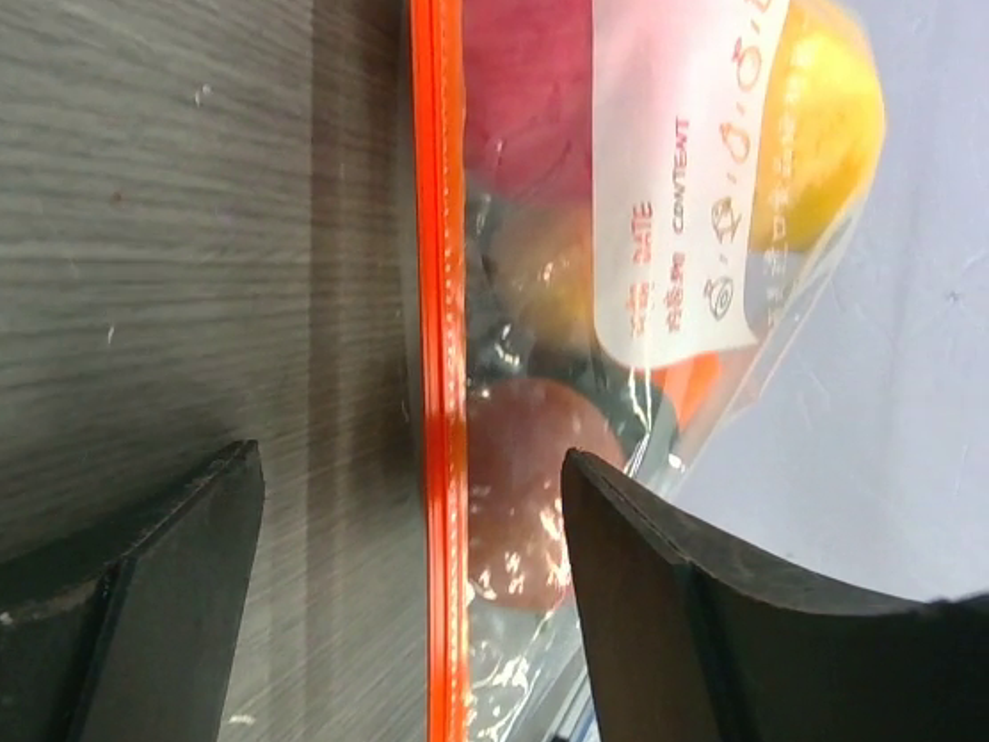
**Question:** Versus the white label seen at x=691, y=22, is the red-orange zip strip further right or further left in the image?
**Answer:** left

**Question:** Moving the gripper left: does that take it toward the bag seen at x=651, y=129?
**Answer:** no

